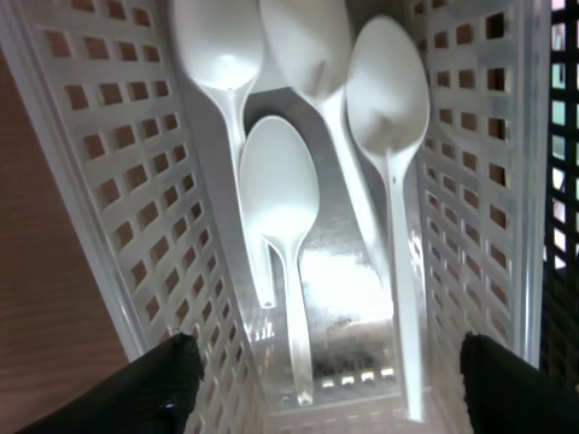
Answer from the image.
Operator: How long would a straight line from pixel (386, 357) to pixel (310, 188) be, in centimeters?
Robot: Approximately 11.4 cm
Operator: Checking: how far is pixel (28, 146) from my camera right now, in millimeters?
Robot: Approximately 193 mm
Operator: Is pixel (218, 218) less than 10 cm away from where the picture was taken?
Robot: No
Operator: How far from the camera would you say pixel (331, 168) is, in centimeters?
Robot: Approximately 18.9 cm
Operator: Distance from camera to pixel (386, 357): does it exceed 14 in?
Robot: No
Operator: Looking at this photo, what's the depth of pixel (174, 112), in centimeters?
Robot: Approximately 17.1 cm
